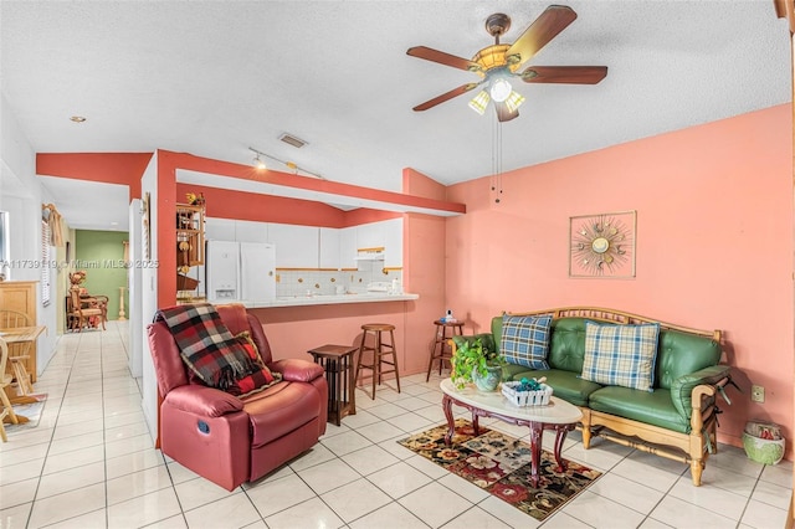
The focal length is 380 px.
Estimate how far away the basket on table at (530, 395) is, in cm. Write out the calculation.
Endpoints: (500, 391), (552, 396)
Actual span ≈ 35.3 cm
Apparent span = √((552 - 500)² + (396 - 391)²) = 52 px
Distance = focal length × actual span / apparent span = 380 × 35.3 / 52 = 258.0 cm
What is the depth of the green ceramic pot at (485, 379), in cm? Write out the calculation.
Endpoints: (472, 377), (501, 377)
Actual span ≈ 21.9 cm
Apparent span = 501 - 472 = 29 px
Distance = focal length × actual span / apparent span = 380 × 21.9 / 29 = 287.0 cm
